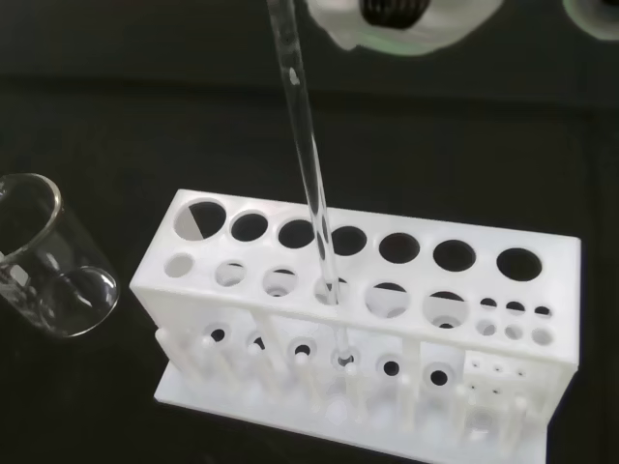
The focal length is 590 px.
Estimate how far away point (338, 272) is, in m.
0.312
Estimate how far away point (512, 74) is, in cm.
51.6
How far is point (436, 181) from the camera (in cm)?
45.5
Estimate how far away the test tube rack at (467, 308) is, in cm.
30.8
